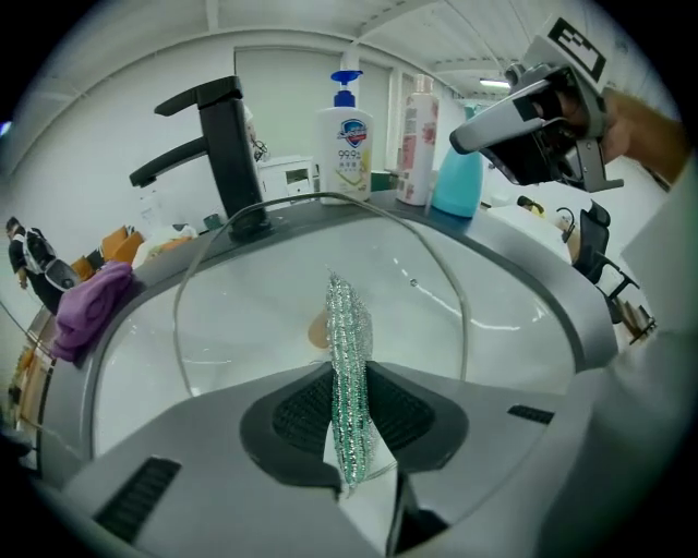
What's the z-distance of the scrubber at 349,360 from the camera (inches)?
3.8
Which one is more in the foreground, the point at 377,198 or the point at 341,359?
point at 341,359
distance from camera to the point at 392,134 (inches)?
94.3
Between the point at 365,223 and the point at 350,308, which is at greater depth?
point at 365,223
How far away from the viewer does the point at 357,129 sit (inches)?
7.1
